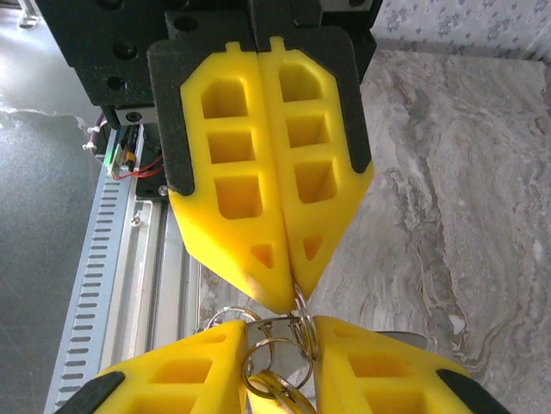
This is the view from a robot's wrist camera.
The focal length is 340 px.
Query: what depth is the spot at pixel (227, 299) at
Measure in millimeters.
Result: It's roughly 364 millimeters from the lens.
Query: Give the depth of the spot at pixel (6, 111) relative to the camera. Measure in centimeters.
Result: About 45.8 centimeters.
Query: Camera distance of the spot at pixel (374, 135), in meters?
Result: I'd estimate 0.527 meters.
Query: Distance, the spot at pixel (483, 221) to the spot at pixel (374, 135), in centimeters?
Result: Close to 19.9 centimeters.
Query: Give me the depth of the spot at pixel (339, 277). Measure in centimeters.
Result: Somewhere near 39.6 centimeters.
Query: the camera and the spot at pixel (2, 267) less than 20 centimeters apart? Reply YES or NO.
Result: NO
